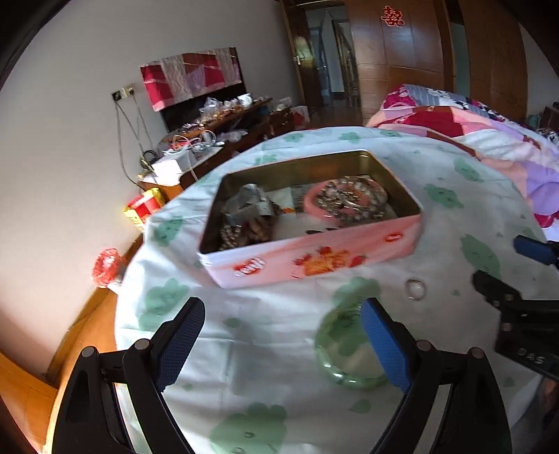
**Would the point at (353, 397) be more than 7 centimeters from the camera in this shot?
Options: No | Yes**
Yes

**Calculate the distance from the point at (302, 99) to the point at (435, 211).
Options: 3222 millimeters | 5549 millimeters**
3222 millimeters

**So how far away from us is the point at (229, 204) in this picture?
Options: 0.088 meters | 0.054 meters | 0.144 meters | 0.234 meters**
0.234 meters

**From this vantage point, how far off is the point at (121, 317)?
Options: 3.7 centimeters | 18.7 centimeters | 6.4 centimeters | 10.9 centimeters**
18.7 centimeters

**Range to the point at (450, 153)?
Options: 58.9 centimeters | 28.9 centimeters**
28.9 centimeters

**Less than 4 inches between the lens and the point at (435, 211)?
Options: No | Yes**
No

